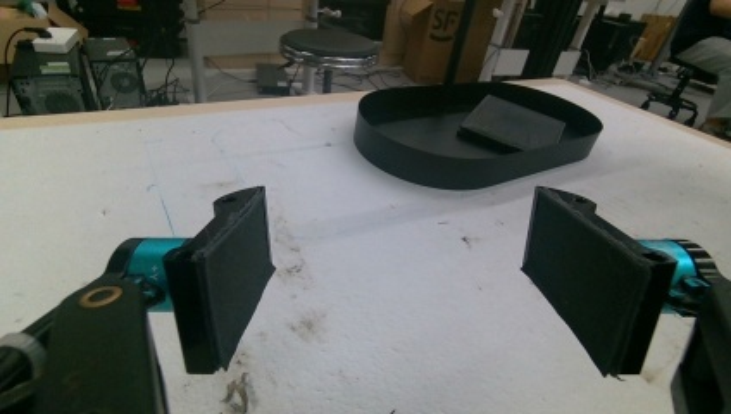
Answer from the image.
Depth reading at the point at column 554, row 337 in millimetres? 203 mm
Depth reading at the point at column 416, row 207 in millimetres? 287 mm
Depth reading at the point at column 362, row 138 in millimetres? 335 mm
Depth reading at the point at column 600, row 338 in millimetres? 78 mm
Depth reading at the point at column 200, row 150 in millimetres? 313 mm
Depth reading at the point at column 209, row 149 in millimetres? 317 mm
What's the range from the camera to the point at column 369, row 161 in millimetres? 334 mm
